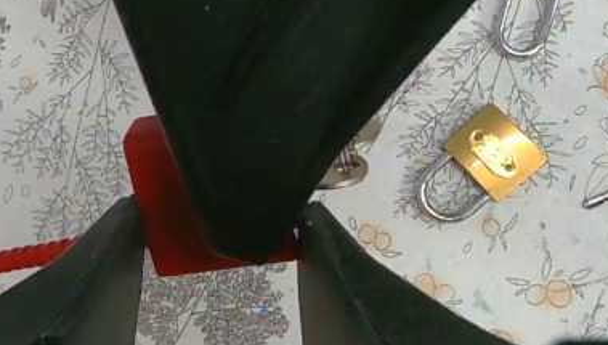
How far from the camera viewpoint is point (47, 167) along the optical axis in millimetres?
379

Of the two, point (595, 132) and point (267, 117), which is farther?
point (595, 132)

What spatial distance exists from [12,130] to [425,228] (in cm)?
23.5

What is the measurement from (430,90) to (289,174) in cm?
23.8

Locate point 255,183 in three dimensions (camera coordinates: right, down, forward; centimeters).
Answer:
(-0.9, 0.2, 12.3)

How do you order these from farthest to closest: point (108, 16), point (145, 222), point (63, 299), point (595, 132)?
point (108, 16) → point (595, 132) → point (145, 222) → point (63, 299)

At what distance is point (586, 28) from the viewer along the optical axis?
33.8 cm

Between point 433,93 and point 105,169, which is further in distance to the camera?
point 105,169

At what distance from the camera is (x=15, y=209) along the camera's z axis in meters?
0.382

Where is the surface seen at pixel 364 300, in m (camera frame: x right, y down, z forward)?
(0.008, 0.017, 0.092)

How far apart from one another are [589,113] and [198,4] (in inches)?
10.99

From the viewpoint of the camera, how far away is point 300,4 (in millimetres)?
105

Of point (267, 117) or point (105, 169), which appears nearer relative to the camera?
point (267, 117)

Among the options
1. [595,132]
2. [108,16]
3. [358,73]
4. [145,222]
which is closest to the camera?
[358,73]

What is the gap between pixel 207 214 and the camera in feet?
0.406

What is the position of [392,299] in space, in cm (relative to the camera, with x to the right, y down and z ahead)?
(1.1, 1.7, 9.4)

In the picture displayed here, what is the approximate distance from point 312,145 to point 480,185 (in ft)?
0.781

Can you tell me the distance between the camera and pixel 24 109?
15.02 inches

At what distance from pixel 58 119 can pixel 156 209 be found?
10.47 inches

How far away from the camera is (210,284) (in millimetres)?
365

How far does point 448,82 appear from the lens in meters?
0.347

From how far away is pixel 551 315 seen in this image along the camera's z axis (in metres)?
0.341

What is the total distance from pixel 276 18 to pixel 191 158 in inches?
1.11
